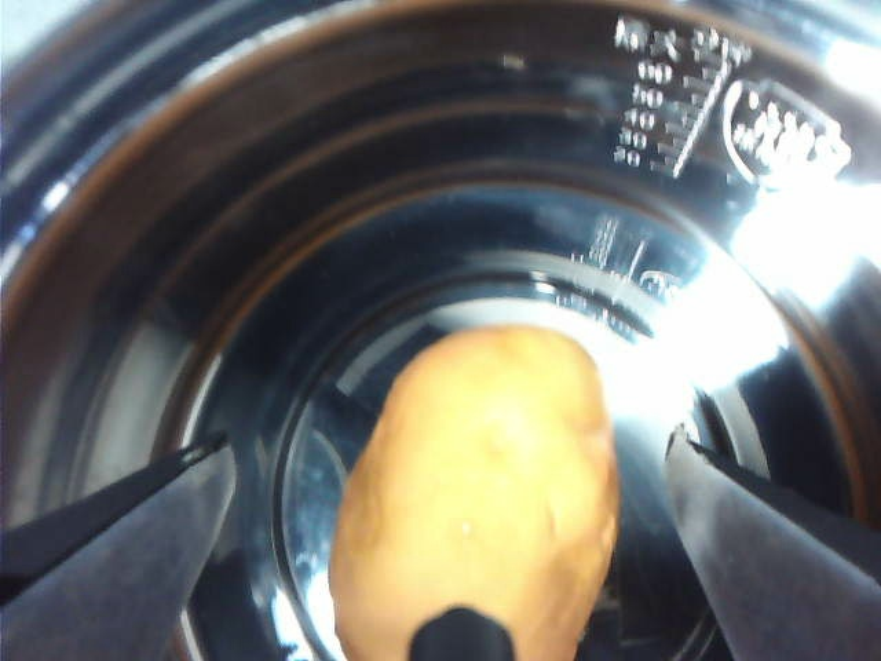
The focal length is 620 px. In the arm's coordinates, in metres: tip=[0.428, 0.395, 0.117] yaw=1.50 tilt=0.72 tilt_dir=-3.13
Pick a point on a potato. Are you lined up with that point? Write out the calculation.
Potato: at (482, 495)
Going straight down, the gripper lands at: (450, 448)
Error right in the image ~ 0.007 m
Error up in the image ~ -0.012 m
Image right, in the arm's axes = (cos(yaw), sin(yaw)) = (cos(1.50), sin(1.50)) = (0.071, 0.997)
Image up, in the arm's axes = (-sin(yaw), cos(yaw)) = (-0.997, 0.071)
Move = error right * image right + error up * image up = 0.007 * (0.071, 0.997) + (-0.012) * (-0.997, 0.071) = (0.012, 0.006) m
New position = tip + move = (0.428, 0.395) + (0.012, 0.006) = (0.440, 0.401) m
Length of the move = sqrt(0.012**2 + 0.006**2) = 0.013 m
Lined up (within 0.02 m)? 0.013 < 0.02, so yes
